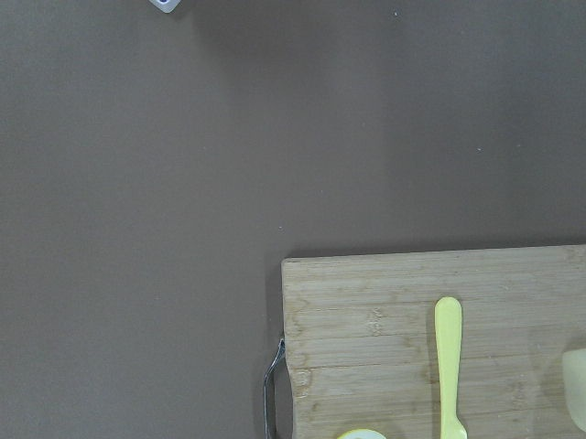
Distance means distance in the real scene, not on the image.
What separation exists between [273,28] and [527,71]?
223mm

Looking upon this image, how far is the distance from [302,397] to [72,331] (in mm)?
189

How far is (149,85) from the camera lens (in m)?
0.346

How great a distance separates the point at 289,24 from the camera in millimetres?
356

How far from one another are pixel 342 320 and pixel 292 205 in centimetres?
10.1

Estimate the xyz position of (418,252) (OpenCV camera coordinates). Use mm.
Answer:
(102, 25, 347)

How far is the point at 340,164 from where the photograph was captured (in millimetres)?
356

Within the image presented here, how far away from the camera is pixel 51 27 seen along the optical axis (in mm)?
342

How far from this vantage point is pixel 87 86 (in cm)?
34.2

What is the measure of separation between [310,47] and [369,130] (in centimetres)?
8.5

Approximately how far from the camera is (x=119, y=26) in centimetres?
34.6

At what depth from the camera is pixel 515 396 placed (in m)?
0.347

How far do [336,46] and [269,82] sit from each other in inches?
2.55

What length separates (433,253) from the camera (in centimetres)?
34.6

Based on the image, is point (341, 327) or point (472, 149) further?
point (472, 149)

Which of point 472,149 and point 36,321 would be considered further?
point 472,149

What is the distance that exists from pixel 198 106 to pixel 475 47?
0.242 metres

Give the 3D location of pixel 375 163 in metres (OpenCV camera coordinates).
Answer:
(0.069, -0.049, 0.358)

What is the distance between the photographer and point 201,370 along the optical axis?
0.343m

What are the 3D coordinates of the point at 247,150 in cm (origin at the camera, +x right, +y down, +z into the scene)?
(-3.8, -5.9, 35.1)
